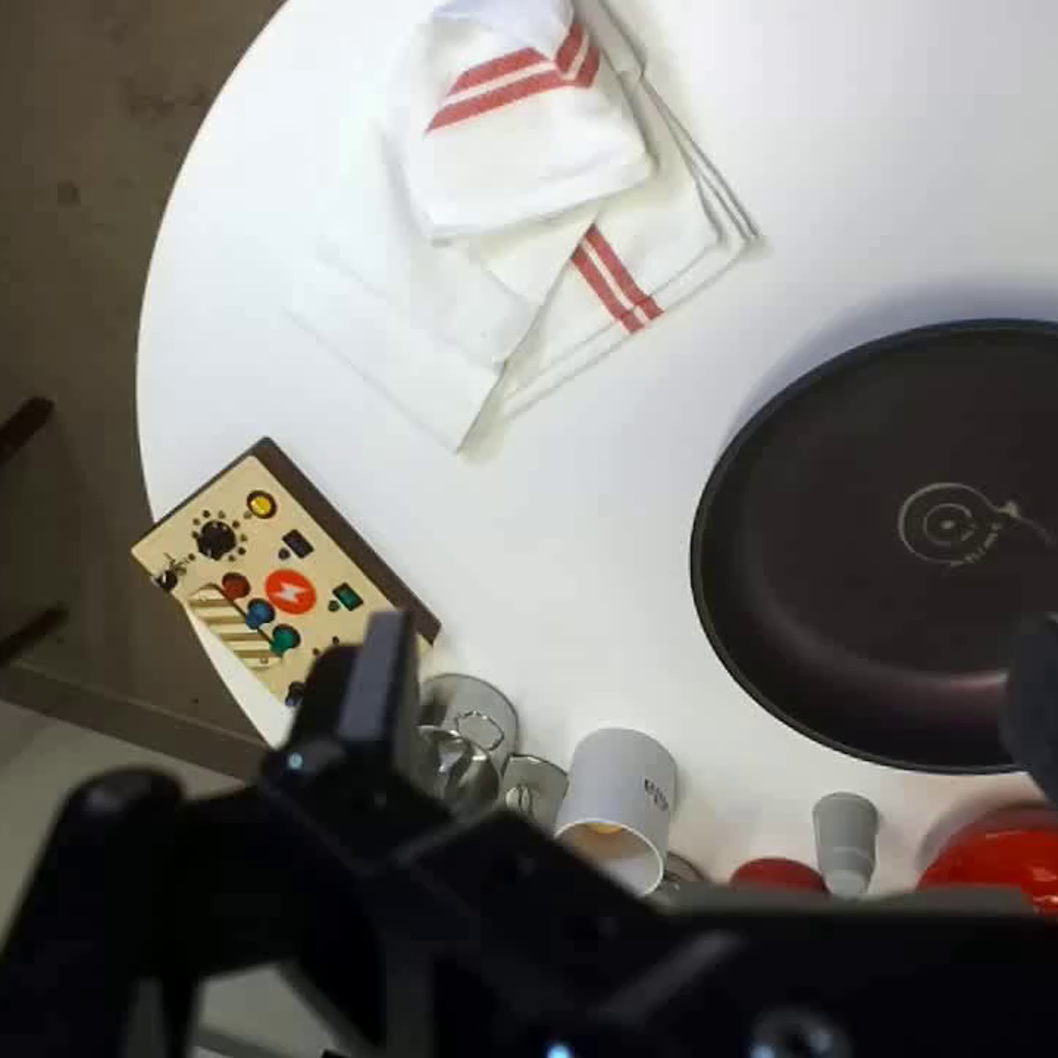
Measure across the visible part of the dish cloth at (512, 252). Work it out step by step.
Actual size ≈ 20.3 cm
Edges: (394, 77), (587, 363)
Size in pixels = √((587 - 394)² + (363 - 77)²) = 345 px
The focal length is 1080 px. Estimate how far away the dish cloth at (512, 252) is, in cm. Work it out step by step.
Distance = focal length · actual size / size in pixels = 1080 · 20.3 / 345 = 63.5 cm
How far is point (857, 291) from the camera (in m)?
0.62
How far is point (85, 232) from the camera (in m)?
1.70
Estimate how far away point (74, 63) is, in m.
1.56
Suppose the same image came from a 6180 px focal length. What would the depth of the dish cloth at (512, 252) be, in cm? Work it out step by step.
Distance = focal length · actual size / size in pixels = 6180 · 20.3 / 345 = 363.6 cm
